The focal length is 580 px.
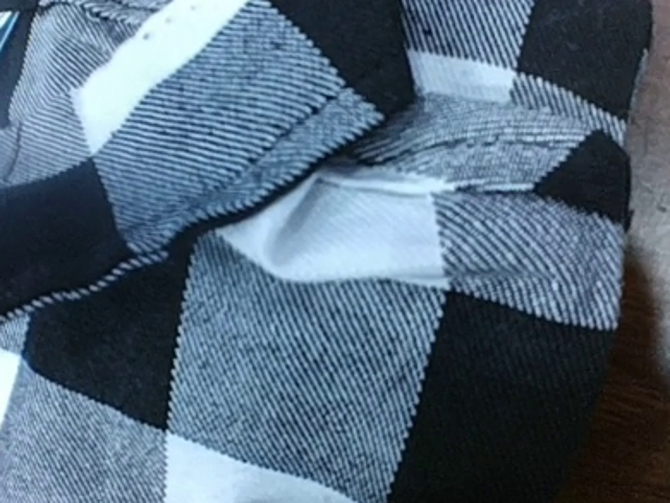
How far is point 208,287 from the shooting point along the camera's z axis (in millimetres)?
89

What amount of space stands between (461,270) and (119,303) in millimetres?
57

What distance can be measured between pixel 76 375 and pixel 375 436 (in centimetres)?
5.4

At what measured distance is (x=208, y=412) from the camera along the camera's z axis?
8.7 centimetres

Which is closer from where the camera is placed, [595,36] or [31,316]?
[595,36]

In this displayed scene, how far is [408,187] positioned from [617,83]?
3.5 cm

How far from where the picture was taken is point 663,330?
3.42 inches

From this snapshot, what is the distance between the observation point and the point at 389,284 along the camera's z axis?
79mm

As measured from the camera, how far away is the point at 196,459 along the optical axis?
8.7 cm

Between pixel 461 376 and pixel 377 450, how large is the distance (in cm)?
1.6

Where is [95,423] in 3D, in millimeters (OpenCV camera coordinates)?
(-42, 30, 92)

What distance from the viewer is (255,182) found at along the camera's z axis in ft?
0.276

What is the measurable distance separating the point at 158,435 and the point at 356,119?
0.059m

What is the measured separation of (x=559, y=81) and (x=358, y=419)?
0.185 feet

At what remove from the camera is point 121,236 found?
0.293 feet

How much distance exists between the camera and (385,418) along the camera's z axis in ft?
0.255

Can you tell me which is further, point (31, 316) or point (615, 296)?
point (31, 316)

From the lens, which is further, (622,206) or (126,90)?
(126,90)

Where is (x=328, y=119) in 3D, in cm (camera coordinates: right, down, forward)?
(-0.1, -1.8, 8.0)

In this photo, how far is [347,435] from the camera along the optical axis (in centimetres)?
7.9

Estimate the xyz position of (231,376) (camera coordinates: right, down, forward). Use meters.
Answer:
(-0.016, 0.019, 0.087)
